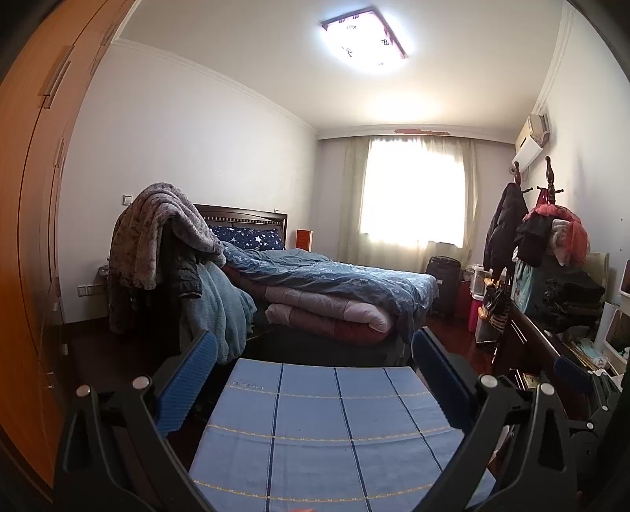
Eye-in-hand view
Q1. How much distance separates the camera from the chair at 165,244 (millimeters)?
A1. Approximately 671 millimeters.

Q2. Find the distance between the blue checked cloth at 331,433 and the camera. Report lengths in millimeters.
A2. Approximately 430 millimeters.

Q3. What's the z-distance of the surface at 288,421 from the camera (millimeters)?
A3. Approximately 461 millimeters.

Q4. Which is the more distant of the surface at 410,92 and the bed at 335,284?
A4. The surface at 410,92.

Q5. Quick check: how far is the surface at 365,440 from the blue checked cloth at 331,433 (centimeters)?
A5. Approximately 7.6 centimeters.

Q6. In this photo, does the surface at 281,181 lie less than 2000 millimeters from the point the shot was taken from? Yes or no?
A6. No.

